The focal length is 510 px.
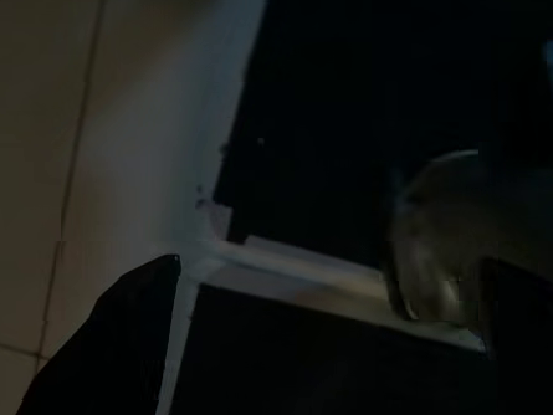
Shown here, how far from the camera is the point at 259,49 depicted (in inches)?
20.71

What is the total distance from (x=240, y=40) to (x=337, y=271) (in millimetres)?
257

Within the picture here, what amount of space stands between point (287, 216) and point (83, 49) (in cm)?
27.6

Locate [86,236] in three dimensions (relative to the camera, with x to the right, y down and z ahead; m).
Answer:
(-0.194, 0.030, 0.528)

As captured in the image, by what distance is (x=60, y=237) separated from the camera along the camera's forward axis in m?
0.532

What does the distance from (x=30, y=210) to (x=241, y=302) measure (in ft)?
0.784

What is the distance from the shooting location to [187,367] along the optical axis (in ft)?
1.694

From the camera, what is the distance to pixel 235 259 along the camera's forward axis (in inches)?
20.12

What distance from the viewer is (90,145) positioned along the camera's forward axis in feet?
1.751

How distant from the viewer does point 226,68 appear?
526 millimetres

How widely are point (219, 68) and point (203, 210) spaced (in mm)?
146

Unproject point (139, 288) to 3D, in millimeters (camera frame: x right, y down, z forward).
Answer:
(-24, 14, 91)

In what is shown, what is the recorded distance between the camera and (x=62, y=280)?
20.82 inches

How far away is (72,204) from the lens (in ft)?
1.745

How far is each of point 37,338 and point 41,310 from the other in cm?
3.0

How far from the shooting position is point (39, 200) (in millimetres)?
536

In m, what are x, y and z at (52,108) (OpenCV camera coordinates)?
(-0.232, -0.102, 0.540)

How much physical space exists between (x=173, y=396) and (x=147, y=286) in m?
0.462
